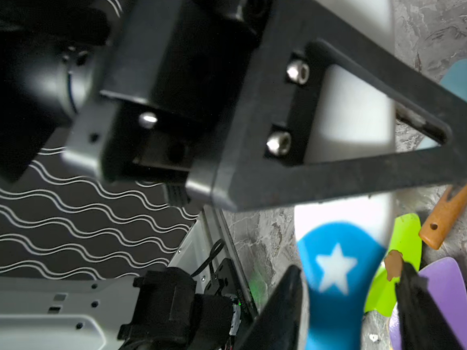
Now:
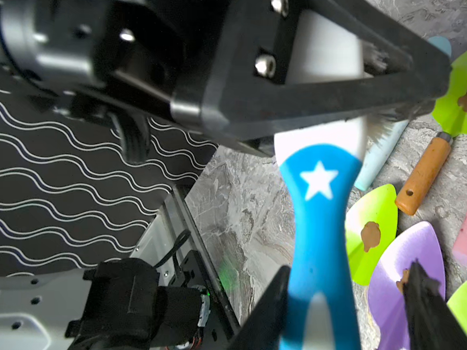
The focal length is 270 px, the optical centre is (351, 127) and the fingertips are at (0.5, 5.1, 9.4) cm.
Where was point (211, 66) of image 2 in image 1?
[223, 149]
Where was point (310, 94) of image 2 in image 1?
[325, 175]
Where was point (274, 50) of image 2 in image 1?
[289, 124]
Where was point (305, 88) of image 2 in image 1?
[320, 168]
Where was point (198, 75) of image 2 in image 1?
[212, 157]
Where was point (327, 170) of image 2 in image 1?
[345, 256]
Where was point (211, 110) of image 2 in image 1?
[222, 195]
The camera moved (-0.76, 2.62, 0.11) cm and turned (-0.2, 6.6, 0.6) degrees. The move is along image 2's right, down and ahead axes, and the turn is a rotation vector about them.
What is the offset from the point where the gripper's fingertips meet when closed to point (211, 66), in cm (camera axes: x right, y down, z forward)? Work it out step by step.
Same point in image 1: (223, 149)
Lens distortion: small
Without the rotation = (223, 149) rotated by (0.2, -6.6, -0.6) degrees = (183, 151)
Parallax in y = 151 - 66 = 85 px
Pixels from centre = 151 - 127 = 24 px
Depth = (focal length * move down - pixels from centre * move ahead) / parallax = (270 * 2.62 - 24 * 0.11) / 85 = (707.4 - 2.64) / 85 = 704.76 / 85 = 8.3 cm
Right of the camera: about -4.3 cm
Down from the camera: about -1.7 cm
From the fingertips = (right, down, depth) - fingertips = (-4.3, -1.7, 8.3) - (0.5, 5.1, 9.4) = (-4.8, -6.8, -1.1) cm
Would the fingertips close on that exact spot? no
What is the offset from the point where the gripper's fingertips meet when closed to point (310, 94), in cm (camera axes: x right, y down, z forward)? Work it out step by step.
Same point in image 1: (325, 175)
Lens distortion: small
Without the rotation = (325, 175) rotated by (0.2, -6.6, -0.6) degrees = (294, 175)
Parallax in y = 175 - 94 = 81 px
Pixels from centre = 175 - 127 = 48 px
Depth = (focal length * move down - pixels from centre * move ahead) / parallax = (270 * 2.62 - 48 * 0.11) / 81 = (707.4 - 5.28) / 81 = 702.12 / 81 = 8.7 cm
Right of the camera = (x - centre x) * depth / focal length = (310 - 351) * 8.7 / 270 = -1.3 cm
Down from the camera = (y - centre y) * depth / focal length = (94 - 127) * 8.7 / 270 = -1.1 cm
From the fingertips = (right, down, depth) - fingertips = (-1.3, -1.1, 8.7) - (0.5, 5.1, 9.4) = (-1.8, -6.2, -0.7) cm
Would the fingertips close on that exact spot? no
